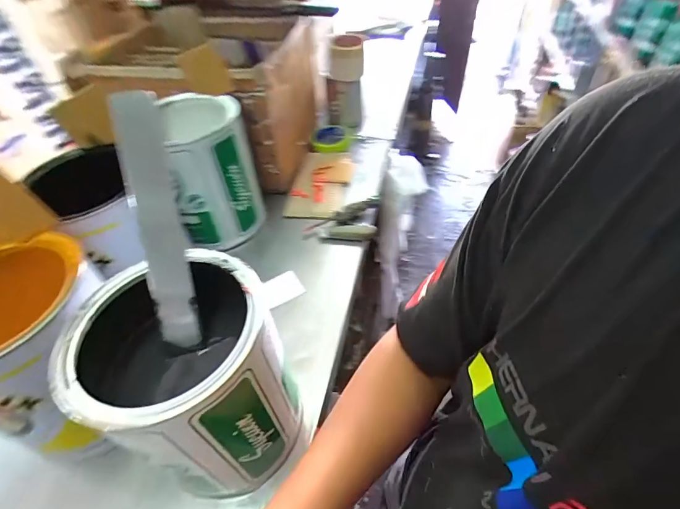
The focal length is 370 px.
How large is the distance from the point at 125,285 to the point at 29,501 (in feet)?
0.879

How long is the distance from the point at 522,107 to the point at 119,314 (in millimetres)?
2238

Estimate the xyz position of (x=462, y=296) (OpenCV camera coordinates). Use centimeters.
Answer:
(9.2, 3.1, 28.0)

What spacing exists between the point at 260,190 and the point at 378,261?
0.444m

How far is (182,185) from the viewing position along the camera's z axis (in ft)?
1.767

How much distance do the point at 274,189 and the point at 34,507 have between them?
537 mm

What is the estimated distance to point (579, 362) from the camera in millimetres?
180

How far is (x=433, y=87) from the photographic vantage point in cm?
155.7

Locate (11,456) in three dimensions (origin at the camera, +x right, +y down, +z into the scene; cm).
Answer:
(-36.2, 22.3, 41.2)

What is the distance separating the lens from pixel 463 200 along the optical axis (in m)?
2.226

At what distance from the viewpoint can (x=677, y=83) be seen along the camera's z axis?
6.92 inches

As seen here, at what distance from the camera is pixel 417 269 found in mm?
1821

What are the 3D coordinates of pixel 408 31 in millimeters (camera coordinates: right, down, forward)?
(245, -794, 1330)

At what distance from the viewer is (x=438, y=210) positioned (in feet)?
7.054

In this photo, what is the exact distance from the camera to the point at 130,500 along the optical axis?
38.9 centimetres

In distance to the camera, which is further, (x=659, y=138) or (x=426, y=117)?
(x=426, y=117)

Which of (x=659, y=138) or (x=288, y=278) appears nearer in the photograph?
(x=659, y=138)

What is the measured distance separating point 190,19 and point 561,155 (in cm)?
82.0

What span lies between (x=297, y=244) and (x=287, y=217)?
62mm

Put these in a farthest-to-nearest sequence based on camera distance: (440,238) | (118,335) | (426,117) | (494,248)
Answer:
(440,238) > (426,117) > (118,335) > (494,248)

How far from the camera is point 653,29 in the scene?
101.1cm

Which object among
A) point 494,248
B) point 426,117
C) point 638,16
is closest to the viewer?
point 494,248

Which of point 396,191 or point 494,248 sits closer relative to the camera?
point 494,248
